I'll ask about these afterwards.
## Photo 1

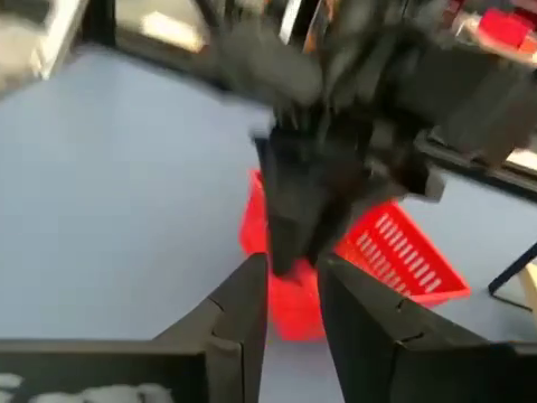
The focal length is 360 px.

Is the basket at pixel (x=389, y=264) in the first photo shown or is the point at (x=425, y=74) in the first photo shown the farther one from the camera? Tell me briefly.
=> Farther: the basket at pixel (x=389, y=264) in the first photo shown
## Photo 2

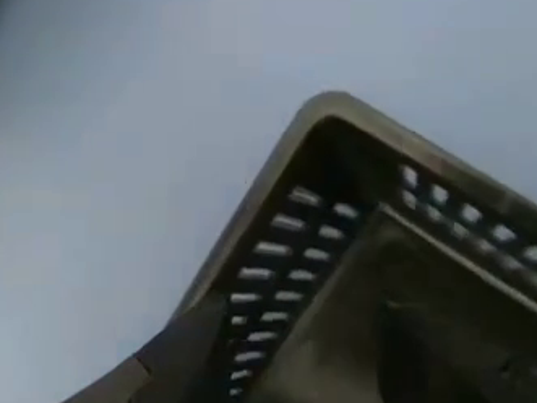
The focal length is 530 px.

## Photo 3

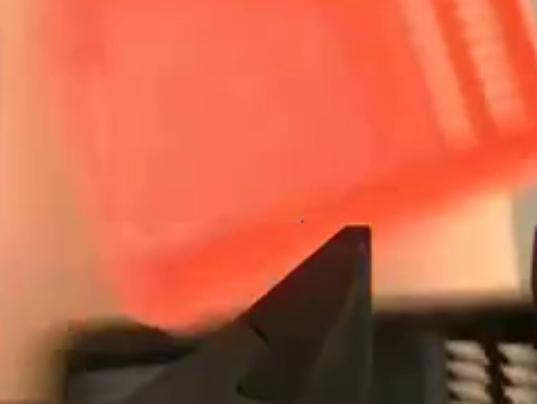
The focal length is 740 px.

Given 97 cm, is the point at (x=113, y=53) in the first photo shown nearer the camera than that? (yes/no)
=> yes
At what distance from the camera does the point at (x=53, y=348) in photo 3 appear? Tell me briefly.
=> I'd estimate 22.2 cm.
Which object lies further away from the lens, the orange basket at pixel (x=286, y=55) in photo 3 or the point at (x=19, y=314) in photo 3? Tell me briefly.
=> The farther one is the orange basket at pixel (x=286, y=55) in photo 3.
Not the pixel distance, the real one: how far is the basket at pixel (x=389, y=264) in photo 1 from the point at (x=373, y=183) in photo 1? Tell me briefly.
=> I'd say 11.4 cm.
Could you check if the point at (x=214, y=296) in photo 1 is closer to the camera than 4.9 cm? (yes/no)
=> no
